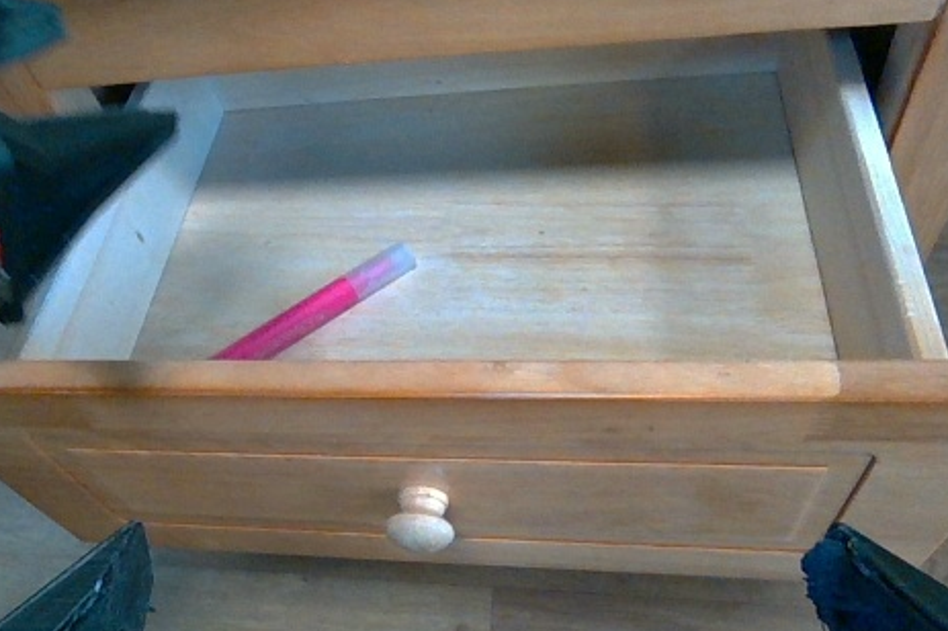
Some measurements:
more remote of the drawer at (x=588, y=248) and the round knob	The drawer.
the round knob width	20 mm.
